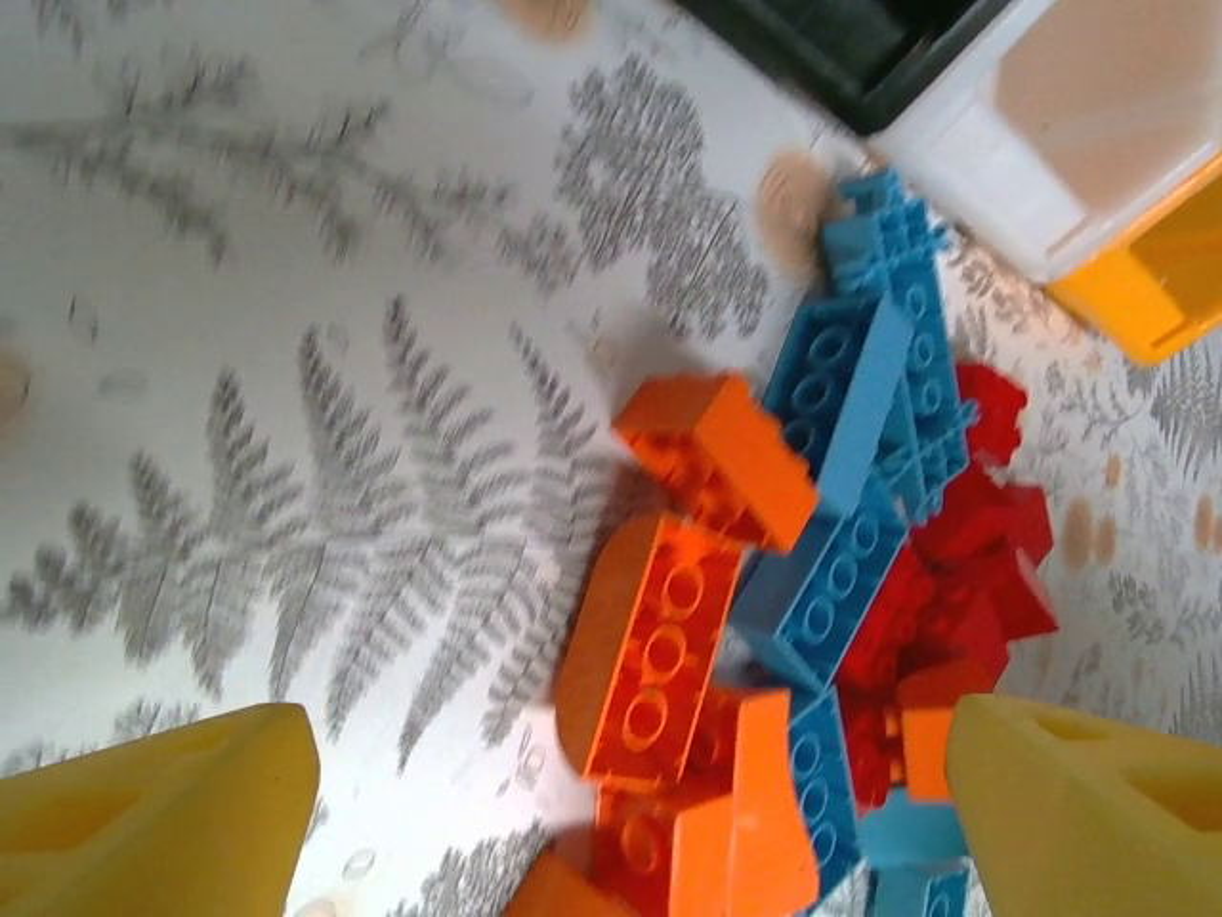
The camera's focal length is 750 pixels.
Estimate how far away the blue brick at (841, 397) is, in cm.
22.9
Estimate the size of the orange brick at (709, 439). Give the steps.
True size ≈ 5.6 cm
Edge pixels: (654, 378), (798, 536)
Size in the image = √((798 − 654)² + (536 − 378)²) = 214 px
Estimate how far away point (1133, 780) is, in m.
0.069
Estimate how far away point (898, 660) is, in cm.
24.7
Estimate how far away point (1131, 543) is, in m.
0.436
